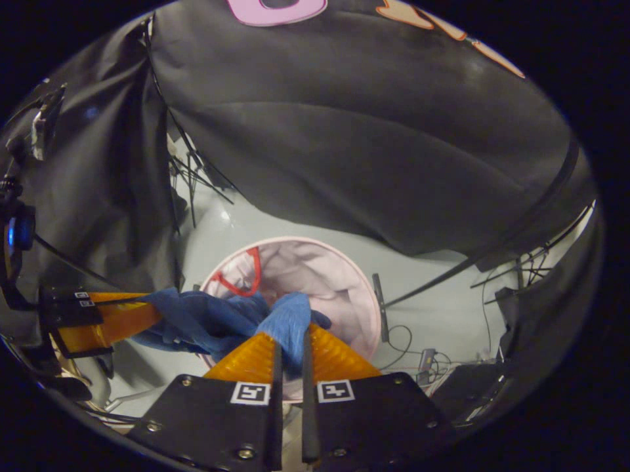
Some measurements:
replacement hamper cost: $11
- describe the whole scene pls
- Fisheye view of a light-colored surface surrounded by black draped fabric, with loose cables around the edges. Two black grippers with orange fingers are at a piece of blue fabric, one at the bottom and one at the left. A round pink-rimmed hamper with a pale lining and a red strip or handle sits below the cloth.
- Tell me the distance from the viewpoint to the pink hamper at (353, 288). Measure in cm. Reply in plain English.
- The camera is 30.6 cm from the pink hamper at (353, 288).
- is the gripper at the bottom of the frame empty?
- No, it's pinching some blue fabric.
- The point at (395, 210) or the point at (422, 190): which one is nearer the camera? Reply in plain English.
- It's the point at (422, 190).
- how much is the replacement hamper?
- $11
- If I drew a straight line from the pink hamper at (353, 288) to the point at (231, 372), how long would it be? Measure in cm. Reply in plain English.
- It's about 25.3 cm.
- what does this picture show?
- A wrist-camera view of a gripper with orange fingers holding blue cloth over a round, pink-rimmed hamper, with a second gripper on the left also at the cloth.
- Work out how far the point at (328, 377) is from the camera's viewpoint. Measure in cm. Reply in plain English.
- It's roughly 7.4 cm from the lens.
